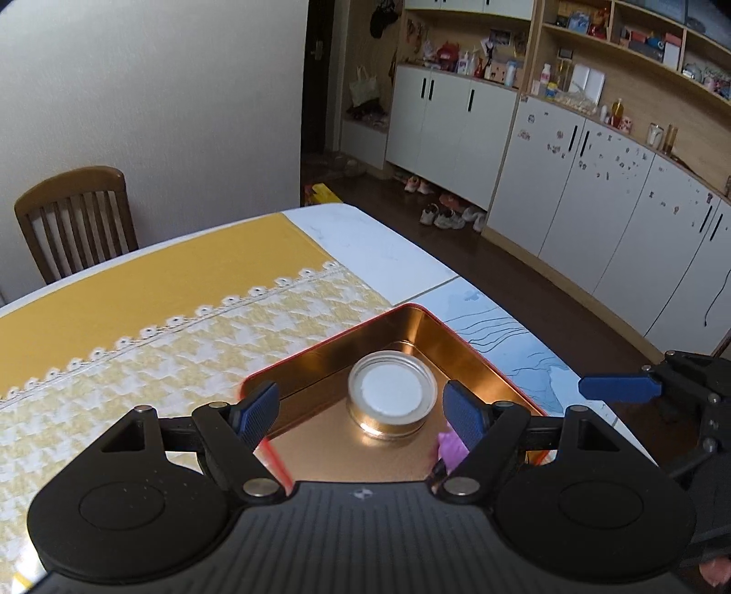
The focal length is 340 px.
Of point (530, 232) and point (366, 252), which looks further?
point (530, 232)

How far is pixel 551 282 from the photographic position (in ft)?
5.835

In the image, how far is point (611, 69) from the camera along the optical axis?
1.166m

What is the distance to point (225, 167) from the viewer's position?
3.516 ft

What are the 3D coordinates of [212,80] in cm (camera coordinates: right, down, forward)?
(-47.8, -71.9, 84.6)

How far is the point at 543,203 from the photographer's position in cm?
164.7

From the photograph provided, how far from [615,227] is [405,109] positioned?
5.302ft

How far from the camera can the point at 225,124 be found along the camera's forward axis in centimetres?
97.5

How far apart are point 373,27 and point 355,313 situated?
3014 millimetres

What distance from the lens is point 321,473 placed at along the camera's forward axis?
0.801 feet

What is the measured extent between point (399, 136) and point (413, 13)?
100.8cm

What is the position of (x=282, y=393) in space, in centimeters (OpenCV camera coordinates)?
(-6.7, 7.5, 27.6)

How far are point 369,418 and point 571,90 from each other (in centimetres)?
202.9

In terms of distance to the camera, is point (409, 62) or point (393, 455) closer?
point (393, 455)

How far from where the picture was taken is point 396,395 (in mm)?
276

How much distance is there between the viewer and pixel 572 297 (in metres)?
1.698

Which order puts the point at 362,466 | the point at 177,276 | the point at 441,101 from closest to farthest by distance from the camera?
the point at 362,466
the point at 177,276
the point at 441,101
